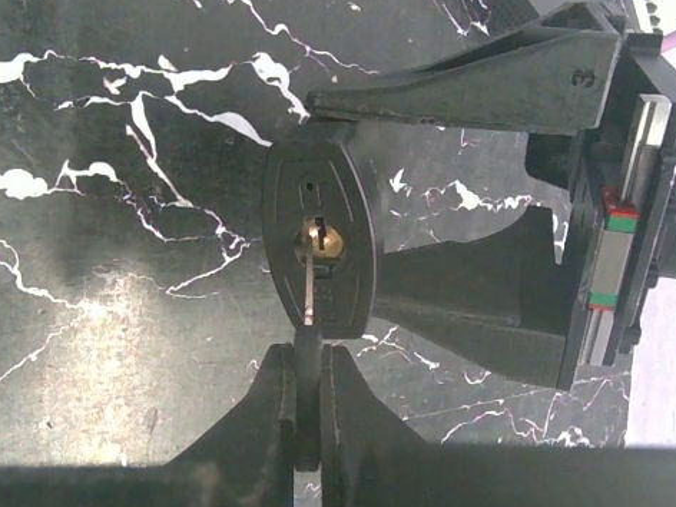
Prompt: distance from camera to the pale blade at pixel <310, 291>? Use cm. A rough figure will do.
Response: 17

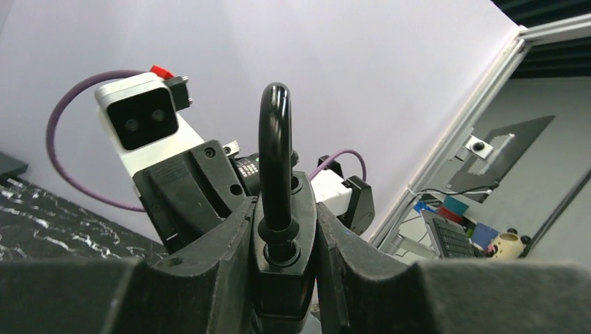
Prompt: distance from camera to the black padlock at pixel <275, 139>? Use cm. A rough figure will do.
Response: 8

